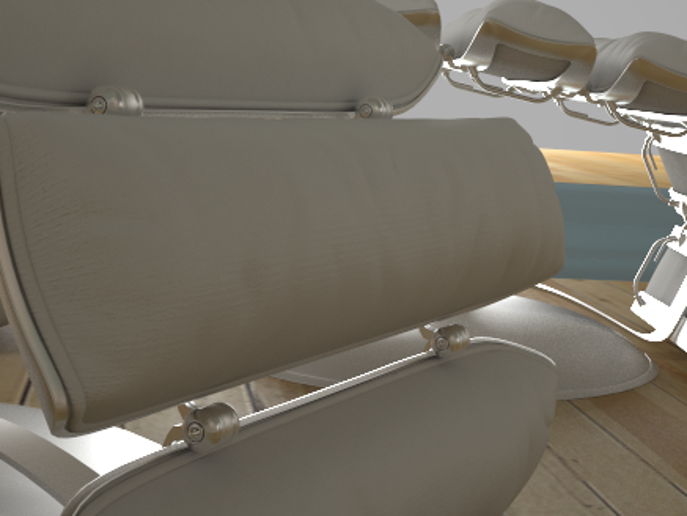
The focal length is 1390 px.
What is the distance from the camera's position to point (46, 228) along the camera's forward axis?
54 centimetres

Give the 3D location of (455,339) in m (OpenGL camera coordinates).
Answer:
(0.07, -0.05, -0.91)

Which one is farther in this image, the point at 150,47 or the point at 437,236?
the point at 437,236

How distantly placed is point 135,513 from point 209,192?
14 centimetres

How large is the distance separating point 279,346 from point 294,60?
0.85 ft

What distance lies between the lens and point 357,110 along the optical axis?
0.92 m

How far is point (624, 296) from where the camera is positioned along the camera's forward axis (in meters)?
2.24

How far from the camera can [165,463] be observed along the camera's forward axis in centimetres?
65

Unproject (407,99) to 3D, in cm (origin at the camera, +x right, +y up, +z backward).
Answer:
(5, 11, -101)

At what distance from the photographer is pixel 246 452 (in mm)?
700

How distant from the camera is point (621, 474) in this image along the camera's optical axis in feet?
3.97

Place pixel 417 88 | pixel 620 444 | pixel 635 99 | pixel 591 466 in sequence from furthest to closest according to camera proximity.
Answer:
pixel 635 99
pixel 620 444
pixel 591 466
pixel 417 88

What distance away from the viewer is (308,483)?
2.33ft

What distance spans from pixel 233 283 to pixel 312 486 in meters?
0.16

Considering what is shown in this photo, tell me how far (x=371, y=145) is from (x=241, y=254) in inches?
6.7

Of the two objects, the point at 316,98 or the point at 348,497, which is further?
the point at 316,98

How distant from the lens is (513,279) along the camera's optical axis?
92 cm

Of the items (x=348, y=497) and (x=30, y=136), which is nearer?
(x=30, y=136)

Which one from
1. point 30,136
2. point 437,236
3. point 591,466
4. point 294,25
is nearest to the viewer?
point 30,136

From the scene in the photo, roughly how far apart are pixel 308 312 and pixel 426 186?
6.1 inches

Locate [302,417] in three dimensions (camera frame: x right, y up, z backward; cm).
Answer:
(-2, -8, -76)

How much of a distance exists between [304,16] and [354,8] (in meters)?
0.07

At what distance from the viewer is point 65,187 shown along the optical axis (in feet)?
1.79
